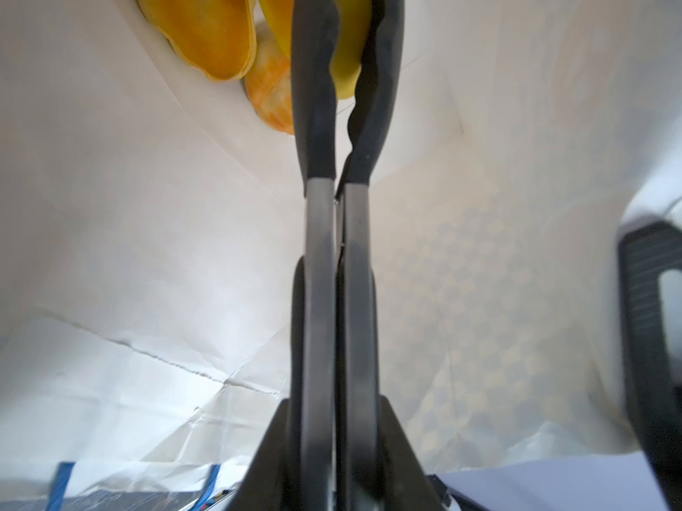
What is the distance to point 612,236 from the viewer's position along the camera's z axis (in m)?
0.10

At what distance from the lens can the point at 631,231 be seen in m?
0.10

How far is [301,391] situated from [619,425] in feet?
0.43

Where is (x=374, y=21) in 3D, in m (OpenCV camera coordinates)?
(0.010, -0.067, 0.088)

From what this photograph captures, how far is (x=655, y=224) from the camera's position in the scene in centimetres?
9.7

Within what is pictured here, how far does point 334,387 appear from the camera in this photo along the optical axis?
66 mm

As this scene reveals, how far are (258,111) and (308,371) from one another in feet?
0.74

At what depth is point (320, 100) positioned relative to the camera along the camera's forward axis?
0.08m

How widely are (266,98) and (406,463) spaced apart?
0.763ft

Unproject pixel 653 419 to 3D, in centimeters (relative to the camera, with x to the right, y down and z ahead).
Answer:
(10.9, 5.4, 10.6)

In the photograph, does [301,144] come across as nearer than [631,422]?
Yes

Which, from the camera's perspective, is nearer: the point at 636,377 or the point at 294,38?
the point at 294,38

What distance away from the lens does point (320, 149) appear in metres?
0.08

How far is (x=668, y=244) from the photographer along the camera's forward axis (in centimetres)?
9.7

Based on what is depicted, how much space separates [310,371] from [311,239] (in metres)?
0.03

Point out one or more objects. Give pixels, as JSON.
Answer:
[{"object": "glossy yellow toy pastry", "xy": [349, 58]}, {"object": "round golden bun", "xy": [271, 97]}]

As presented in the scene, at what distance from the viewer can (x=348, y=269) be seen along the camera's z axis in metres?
0.07
